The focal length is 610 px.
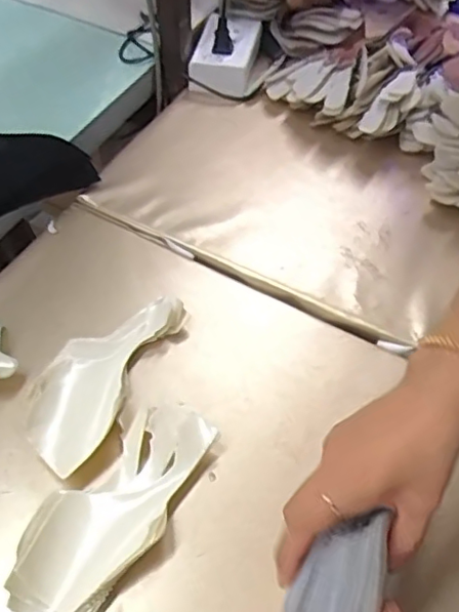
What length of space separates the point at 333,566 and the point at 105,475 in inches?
8.20

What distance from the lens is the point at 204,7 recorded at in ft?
2.790

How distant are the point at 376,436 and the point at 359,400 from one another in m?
0.177

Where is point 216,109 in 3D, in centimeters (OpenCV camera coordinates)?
(-1.7, -23.2, 76.5)

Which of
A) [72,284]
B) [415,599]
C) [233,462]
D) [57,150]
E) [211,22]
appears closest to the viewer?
[415,599]

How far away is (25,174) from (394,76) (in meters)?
0.412

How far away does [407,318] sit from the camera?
0.581m

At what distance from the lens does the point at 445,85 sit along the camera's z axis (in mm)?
730

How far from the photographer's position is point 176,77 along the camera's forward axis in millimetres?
783

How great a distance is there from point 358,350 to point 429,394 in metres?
0.197

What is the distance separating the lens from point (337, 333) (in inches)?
22.62

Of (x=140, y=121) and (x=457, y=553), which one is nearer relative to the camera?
(x=457, y=553)

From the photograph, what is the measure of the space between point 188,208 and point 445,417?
15.19 inches

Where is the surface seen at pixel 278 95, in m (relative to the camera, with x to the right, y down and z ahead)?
(0.055, -0.244, 0.760)

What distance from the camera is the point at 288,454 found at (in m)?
0.500

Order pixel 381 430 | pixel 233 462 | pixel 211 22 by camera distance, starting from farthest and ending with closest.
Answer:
pixel 211 22 → pixel 233 462 → pixel 381 430

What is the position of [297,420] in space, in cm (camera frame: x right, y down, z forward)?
(5.8, 9.9, 51.6)

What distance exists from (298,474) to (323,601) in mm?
162

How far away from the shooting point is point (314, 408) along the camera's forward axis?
0.526m

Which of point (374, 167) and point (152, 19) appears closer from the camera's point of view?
point (374, 167)

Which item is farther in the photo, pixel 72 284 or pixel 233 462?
pixel 72 284

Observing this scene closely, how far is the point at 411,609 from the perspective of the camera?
0.427 m

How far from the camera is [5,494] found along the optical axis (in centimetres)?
45.9
